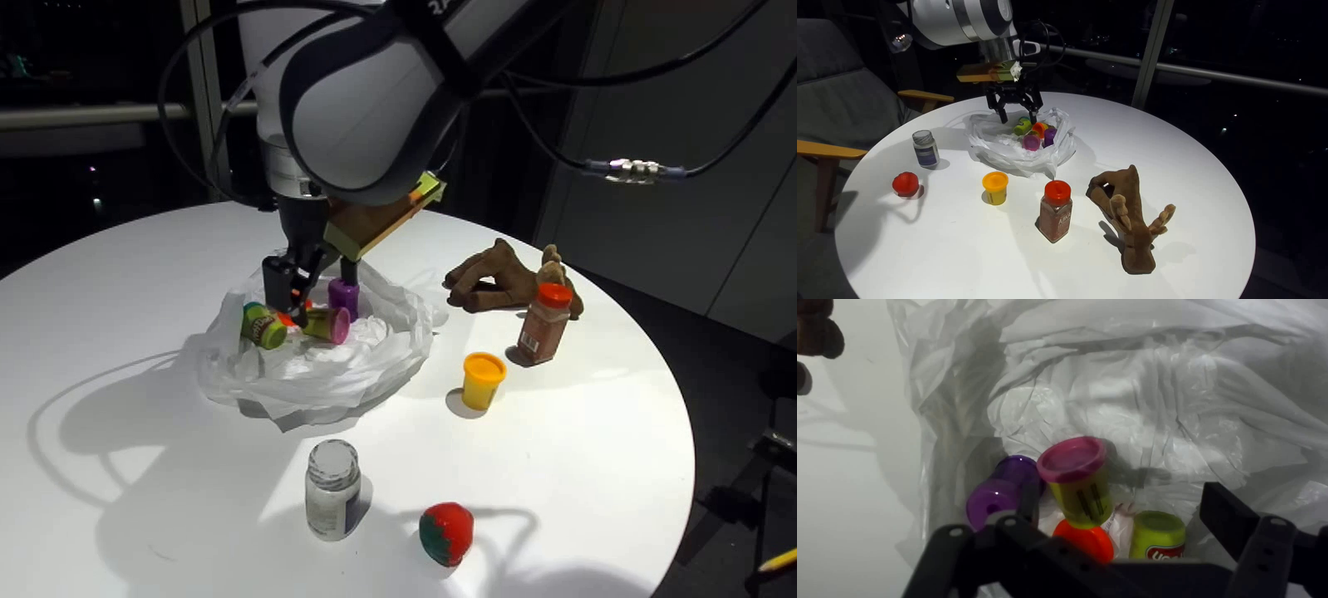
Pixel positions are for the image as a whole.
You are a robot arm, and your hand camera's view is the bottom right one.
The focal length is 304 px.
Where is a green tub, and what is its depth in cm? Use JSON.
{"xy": [1158, 535], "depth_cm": 21.8}
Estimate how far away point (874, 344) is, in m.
0.242
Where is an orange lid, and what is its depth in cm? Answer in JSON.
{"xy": [1093, 544], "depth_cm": 24.1}
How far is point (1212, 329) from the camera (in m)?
0.148
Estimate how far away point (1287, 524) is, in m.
0.114
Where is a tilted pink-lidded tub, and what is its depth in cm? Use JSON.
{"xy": [1083, 485], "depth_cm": 19.8}
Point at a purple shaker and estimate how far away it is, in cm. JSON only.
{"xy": [990, 494], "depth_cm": 20.5}
